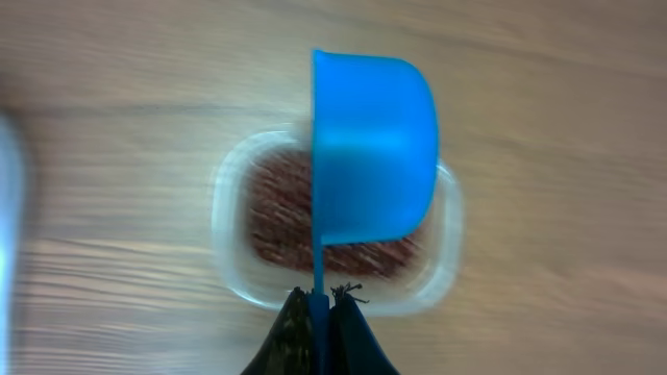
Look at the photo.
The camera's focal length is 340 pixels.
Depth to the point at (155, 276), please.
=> Approximately 10.7 in.
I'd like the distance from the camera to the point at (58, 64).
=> Approximately 10.0 in.
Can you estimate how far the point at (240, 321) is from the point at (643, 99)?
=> Approximately 17.3 in.
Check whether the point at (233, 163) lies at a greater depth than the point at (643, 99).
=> No.
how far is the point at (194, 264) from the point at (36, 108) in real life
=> Approximately 6.5 in.
